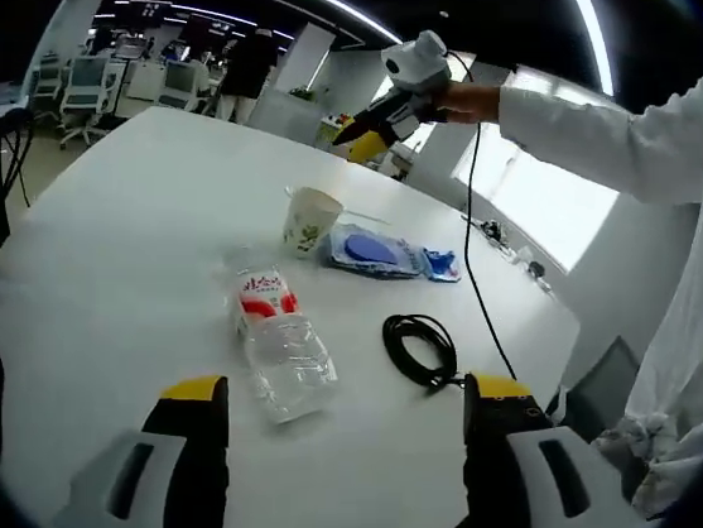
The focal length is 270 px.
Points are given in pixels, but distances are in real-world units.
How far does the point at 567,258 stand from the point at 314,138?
231.6 centimetres

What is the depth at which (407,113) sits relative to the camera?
281 millimetres

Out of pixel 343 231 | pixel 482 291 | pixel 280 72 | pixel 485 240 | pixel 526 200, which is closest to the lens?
pixel 343 231

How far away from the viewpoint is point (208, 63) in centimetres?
218.3

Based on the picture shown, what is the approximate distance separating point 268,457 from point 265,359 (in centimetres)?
7.5

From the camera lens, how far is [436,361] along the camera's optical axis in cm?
31.7

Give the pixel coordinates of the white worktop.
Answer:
(99, 239)

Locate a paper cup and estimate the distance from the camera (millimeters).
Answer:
(311, 217), 321 millimeters

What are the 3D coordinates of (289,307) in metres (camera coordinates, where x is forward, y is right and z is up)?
(0.198, -0.047, -0.033)

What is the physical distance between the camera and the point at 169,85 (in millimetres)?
1678

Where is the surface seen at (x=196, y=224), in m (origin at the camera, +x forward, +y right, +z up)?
(0.301, -0.201, 0.051)

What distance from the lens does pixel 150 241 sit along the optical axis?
236mm

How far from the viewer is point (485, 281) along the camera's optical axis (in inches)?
28.29

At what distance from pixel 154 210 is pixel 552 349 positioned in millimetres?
954

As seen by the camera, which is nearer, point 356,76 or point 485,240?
point 485,240

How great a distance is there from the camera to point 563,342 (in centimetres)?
69.7

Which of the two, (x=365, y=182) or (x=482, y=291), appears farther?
(x=365, y=182)

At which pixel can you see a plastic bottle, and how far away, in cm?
(278, 340), 18.0 cm

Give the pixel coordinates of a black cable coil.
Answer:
(424, 349)

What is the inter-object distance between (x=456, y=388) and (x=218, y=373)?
27.2 centimetres

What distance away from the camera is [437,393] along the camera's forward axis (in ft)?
0.89
